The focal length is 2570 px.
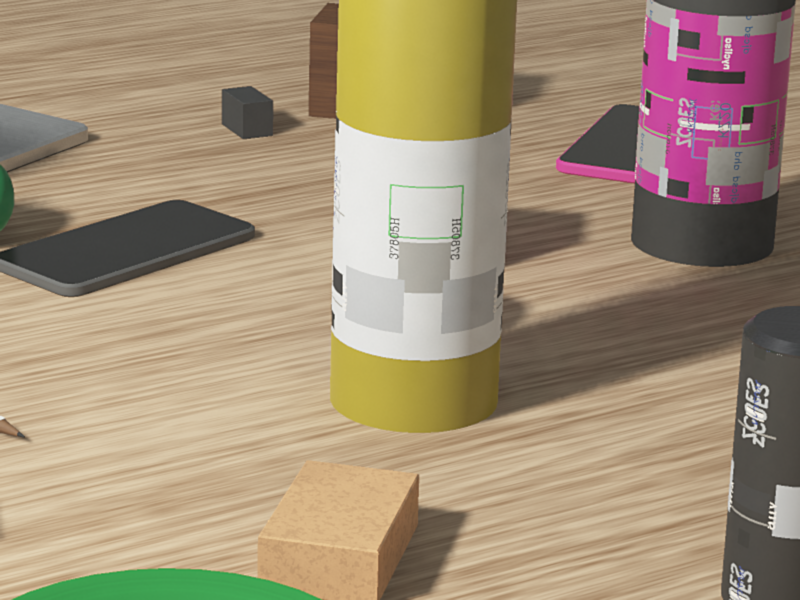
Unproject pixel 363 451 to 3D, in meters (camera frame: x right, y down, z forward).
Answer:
(-0.018, 0.076, 1.282)

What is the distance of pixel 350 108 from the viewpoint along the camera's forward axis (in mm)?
1263

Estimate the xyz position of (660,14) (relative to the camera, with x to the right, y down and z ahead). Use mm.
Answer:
(153, -168, 1513)

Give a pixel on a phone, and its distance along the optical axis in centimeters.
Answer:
(123, 247), 152.3 centimeters

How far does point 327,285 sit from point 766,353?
1.521ft

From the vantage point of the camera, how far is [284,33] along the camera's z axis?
201.3 cm

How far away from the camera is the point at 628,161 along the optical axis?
67.24 inches

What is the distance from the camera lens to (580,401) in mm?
1349

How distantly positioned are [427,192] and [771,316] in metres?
0.22

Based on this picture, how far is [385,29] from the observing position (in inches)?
48.58

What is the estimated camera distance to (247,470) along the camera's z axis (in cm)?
125.6

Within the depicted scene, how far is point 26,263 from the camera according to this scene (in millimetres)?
1492

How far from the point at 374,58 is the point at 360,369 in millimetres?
164

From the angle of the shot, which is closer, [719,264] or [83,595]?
[83,595]

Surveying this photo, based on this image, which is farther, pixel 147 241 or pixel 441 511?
pixel 147 241

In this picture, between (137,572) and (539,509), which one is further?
(539,509)

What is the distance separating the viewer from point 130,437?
128.9 centimetres

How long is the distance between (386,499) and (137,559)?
11.6 cm
